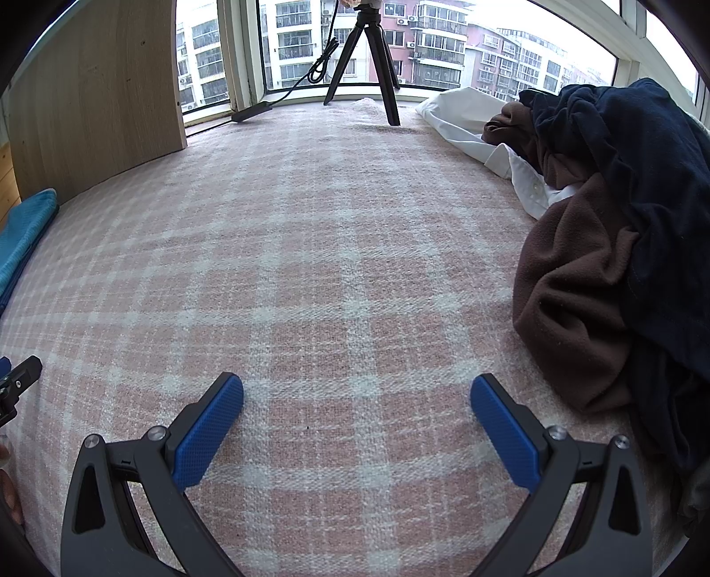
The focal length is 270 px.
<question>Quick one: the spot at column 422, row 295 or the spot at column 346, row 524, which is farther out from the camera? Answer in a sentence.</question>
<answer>Between the spot at column 346, row 524 and the spot at column 422, row 295, the greater distance from the camera belongs to the spot at column 422, row 295.</answer>
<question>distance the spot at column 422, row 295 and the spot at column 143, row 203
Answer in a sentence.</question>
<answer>Measured in 3D, the distance from the spot at column 422, row 295 to the spot at column 143, row 203 is 28.9 cm.</answer>
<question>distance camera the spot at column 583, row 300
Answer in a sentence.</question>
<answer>The estimated depth of the spot at column 583, row 300 from the camera is 9.9 cm.</answer>
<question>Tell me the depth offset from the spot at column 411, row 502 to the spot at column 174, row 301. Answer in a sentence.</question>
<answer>The difference in camera distance, the spot at column 174, row 301 minus the spot at column 411, row 502, is 5.5 cm.</answer>
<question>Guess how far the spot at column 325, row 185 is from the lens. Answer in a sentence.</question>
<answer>The distance from the camera to the spot at column 325, row 185 is 20.8 cm.</answer>
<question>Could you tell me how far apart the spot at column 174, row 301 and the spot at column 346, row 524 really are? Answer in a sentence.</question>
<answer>The straight-line distance between the spot at column 174, row 301 and the spot at column 346, row 524 is 14.8 cm.</answer>
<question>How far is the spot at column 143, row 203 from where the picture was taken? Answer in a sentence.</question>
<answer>The scene depth at the spot at column 143, row 203 is 21.4 cm.</answer>
